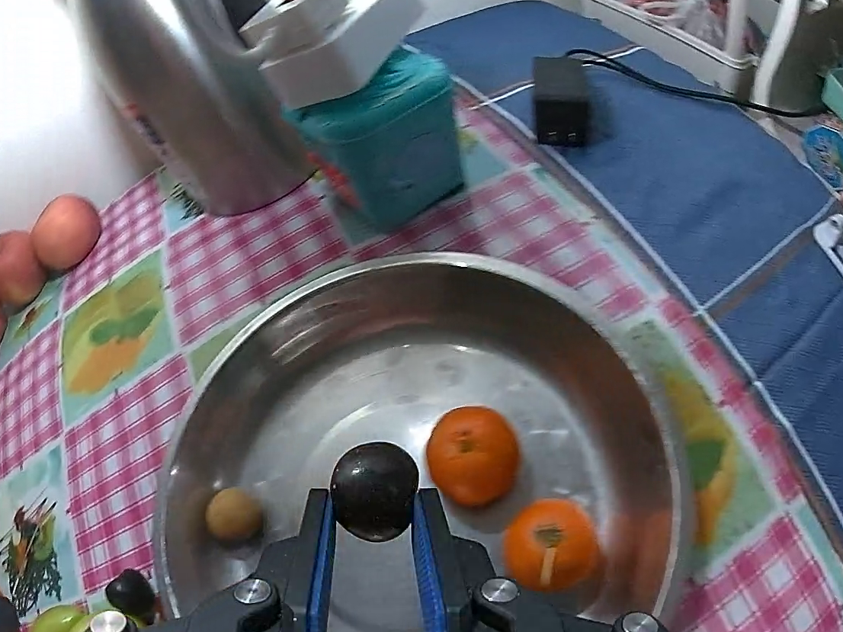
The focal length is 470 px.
Which side of the dark round fruit @ (374, 491), right or left in the camera view, faces away from the power adapter?
left
Would the power adapter get closer to the centre if the camera's view shifted right?
yes
Moving straight from the camera at a steady speed, which of the power adapter or the dark round fruit @ (374, 491) would be reached later?
the power adapter
Which way do you tap the dark round fruit @ (374, 491), right or left in this view, to open the gap between it and the small brown fruit @ (233, 513)?
right
